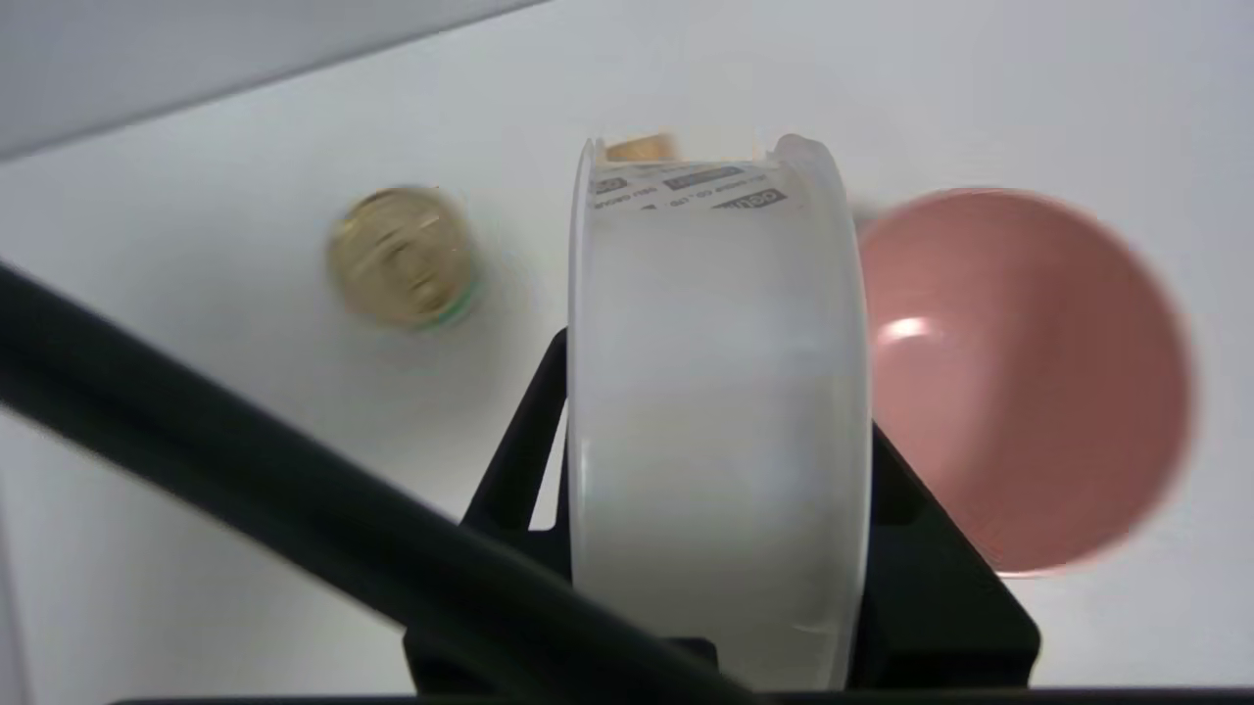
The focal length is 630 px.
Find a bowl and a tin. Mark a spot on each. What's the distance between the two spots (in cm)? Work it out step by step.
Bowl: at (1029, 383), depth ≈ 29.1 cm
Tin: at (405, 256), depth ≈ 29.5 cm
Gap in the image plane ≈ 29.6 cm
Depth gap = 29.5 − 29.1 = 0.4 cm
Total distance = √(gap in the image plane² + depth gap²) = √(29.6² + 0.4²) = 29.6 cm
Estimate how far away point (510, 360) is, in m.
0.322
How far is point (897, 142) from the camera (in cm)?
33.0
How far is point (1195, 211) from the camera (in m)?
0.318
